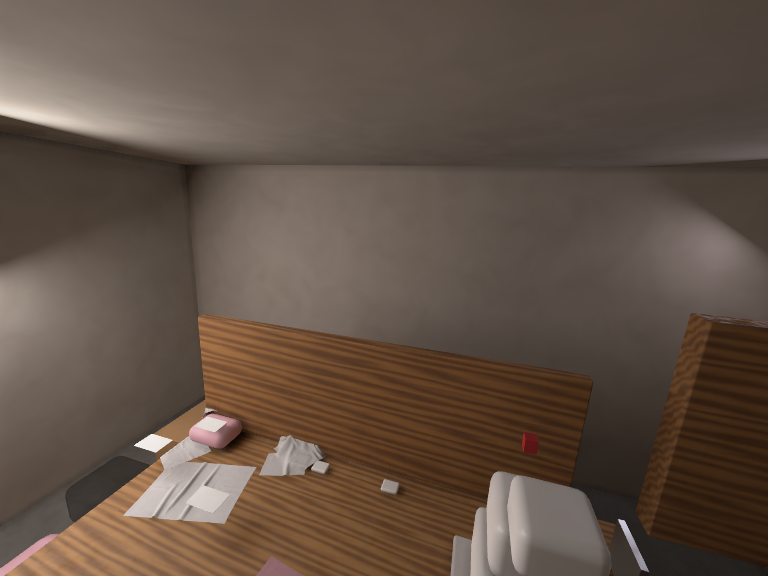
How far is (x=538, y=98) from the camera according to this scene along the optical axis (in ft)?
3.547

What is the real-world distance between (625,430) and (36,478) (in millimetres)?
4681

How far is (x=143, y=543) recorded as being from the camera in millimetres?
1510

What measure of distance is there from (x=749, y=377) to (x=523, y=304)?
137.3cm

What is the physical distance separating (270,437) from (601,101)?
2.538 meters

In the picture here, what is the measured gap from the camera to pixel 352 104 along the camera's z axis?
122.9cm

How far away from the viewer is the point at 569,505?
105.7 centimetres

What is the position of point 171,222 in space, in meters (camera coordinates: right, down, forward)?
(-2.185, -0.673, 3.270)

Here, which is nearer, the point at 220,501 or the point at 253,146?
the point at 220,501

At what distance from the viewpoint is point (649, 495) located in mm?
1681

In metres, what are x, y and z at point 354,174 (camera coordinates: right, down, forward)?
(-0.265, -1.018, 2.852)

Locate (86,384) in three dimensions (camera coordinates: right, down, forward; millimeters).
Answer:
(-2514, 815, 2687)

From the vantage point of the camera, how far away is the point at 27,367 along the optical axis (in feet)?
7.585

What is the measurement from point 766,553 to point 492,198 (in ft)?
8.016

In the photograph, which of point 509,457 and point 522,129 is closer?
point 522,129

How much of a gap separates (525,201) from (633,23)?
195.4 centimetres

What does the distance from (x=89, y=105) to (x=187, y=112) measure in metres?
0.412

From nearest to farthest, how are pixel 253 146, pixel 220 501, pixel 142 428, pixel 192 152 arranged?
pixel 220 501
pixel 253 146
pixel 192 152
pixel 142 428

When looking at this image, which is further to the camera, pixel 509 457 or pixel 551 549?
pixel 509 457

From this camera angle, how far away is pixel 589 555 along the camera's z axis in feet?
3.006

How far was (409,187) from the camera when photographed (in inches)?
107.84

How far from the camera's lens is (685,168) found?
2188 millimetres

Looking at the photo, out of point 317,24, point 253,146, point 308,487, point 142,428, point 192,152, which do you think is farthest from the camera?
point 142,428
